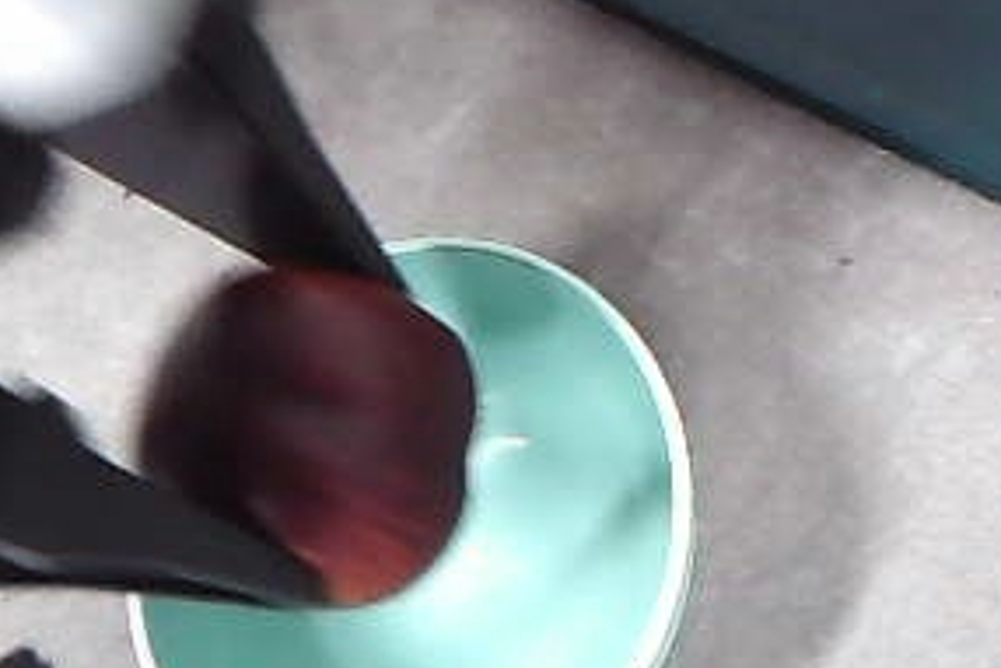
**In this image, would the plum be right or left of the bowl located at x=516, y=641?
[a] right [b] left**
b

**Check this for me: is the plum narrower than 2 centimeters?
[a] No [b] Yes**
a

**To be placed on the bowl located at x=516, y=641, does the plum have to go down or up in the frame?
[a] up [b] down**
b

